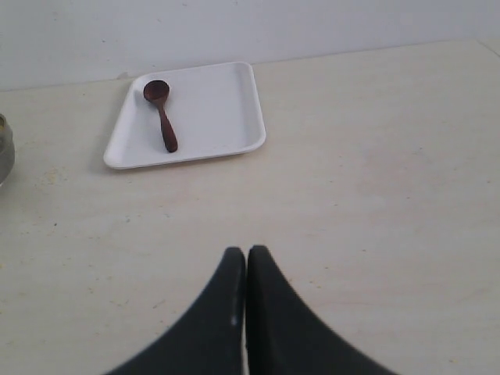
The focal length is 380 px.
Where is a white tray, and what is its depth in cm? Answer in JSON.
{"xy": [214, 113], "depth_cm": 53.6}
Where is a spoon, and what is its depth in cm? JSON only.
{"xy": [157, 90], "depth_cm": 58.2}
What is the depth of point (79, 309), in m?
0.311
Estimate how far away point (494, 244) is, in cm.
31.7
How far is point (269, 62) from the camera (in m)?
0.660
